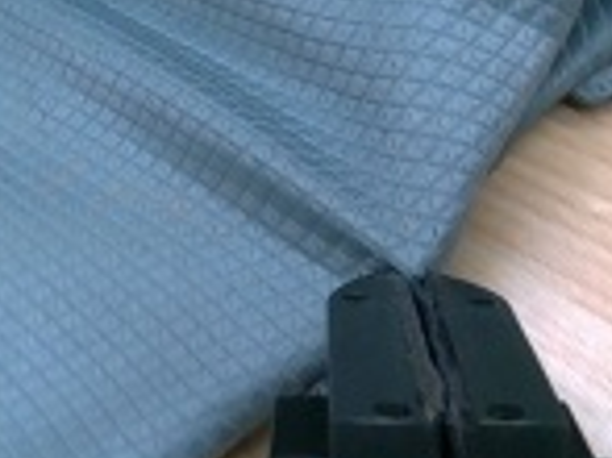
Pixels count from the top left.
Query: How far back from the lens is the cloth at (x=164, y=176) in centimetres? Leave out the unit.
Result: 12.2
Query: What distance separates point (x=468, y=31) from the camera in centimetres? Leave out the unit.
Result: 10.7
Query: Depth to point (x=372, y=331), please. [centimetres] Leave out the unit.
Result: 8.9
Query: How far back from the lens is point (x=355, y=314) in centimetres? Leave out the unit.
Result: 9.2
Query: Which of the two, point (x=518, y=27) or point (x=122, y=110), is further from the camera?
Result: point (x=122, y=110)
